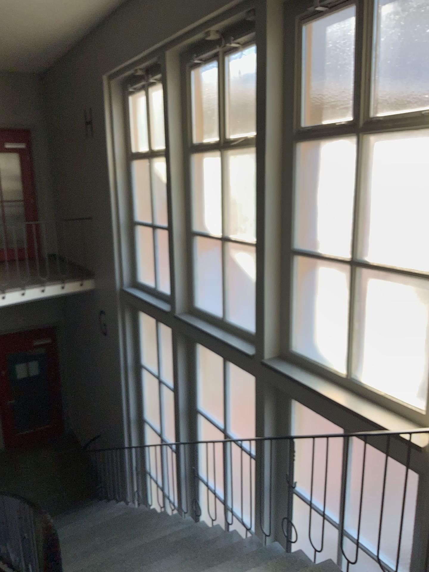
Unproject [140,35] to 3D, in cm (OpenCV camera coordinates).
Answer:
(-77, -256, 498)

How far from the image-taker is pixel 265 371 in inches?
157

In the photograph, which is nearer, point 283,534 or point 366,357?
point 366,357

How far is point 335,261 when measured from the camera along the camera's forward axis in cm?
338

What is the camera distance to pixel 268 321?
3.96 m

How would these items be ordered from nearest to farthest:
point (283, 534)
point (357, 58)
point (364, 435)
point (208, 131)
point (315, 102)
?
1. point (357, 58)
2. point (364, 435)
3. point (315, 102)
4. point (283, 534)
5. point (208, 131)

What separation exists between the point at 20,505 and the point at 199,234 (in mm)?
2937

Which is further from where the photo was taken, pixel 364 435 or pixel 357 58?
pixel 364 435

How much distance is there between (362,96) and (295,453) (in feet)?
9.16

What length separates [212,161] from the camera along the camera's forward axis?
15.4ft

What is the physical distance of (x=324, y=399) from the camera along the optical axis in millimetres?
3350

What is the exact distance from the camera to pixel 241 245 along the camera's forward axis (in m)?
4.48

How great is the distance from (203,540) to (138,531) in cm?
95

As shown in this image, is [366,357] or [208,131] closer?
[366,357]

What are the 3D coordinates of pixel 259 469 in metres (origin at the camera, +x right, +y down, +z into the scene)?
(0.39, 1.66, 4.35)

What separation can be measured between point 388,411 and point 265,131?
2159 mm

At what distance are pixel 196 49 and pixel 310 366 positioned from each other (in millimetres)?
2998

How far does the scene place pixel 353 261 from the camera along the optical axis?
3221mm

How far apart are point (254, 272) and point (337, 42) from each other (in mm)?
1758

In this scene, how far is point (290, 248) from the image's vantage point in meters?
3.77

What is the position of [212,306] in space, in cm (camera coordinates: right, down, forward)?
(-3, 22, 495)

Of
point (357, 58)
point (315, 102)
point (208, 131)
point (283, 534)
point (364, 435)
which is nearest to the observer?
point (357, 58)

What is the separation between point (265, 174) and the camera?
145 inches
